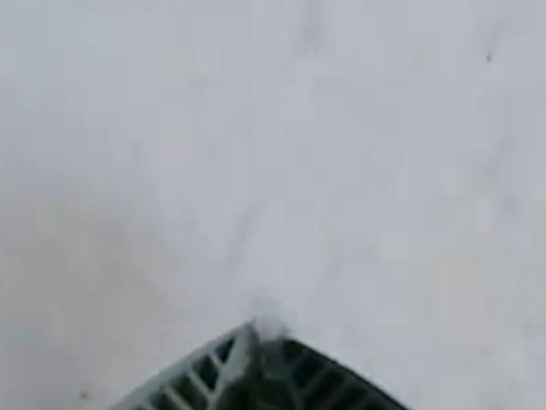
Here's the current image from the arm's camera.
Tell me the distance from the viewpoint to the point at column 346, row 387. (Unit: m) around 0.115 metres
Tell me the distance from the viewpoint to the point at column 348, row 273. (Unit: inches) around 6.6 inches
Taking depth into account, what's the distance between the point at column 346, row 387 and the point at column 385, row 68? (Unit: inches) around 3.2 inches
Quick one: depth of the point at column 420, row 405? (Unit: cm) around 16.4 centimetres
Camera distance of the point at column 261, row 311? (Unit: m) around 0.168 metres
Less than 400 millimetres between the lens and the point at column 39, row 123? yep
